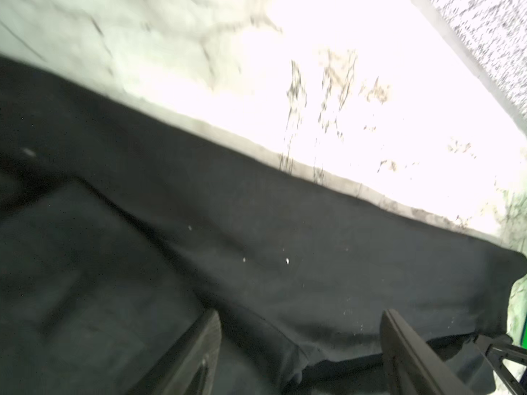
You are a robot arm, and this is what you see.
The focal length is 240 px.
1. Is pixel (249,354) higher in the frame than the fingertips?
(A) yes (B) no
(B)
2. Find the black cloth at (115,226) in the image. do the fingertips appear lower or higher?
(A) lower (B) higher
(A)
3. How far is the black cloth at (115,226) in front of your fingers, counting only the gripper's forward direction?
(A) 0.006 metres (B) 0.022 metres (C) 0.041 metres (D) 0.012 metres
(B)
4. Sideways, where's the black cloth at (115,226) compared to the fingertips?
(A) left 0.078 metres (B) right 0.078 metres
(A)
